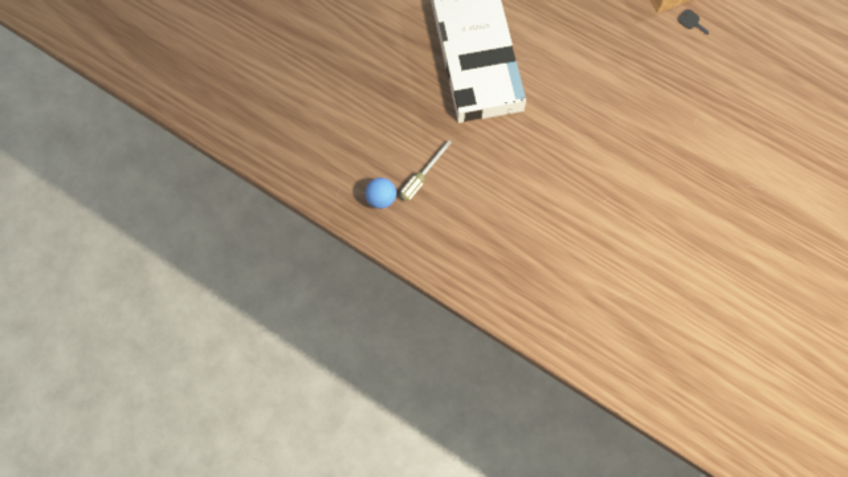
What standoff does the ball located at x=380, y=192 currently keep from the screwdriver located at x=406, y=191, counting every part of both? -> Roughly 0.6 centimeters
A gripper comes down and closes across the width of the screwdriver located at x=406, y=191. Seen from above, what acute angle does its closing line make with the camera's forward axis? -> Roughly 52°
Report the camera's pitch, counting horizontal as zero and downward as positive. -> Roughly 73°
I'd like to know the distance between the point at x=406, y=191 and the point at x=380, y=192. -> Roughly 4.0 centimeters
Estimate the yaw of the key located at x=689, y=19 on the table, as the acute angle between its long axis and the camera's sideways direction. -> Roughly 44°
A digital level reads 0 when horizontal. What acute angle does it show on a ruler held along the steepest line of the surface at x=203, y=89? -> Roughly 0°
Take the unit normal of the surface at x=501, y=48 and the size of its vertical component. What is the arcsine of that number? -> Roughly 90°
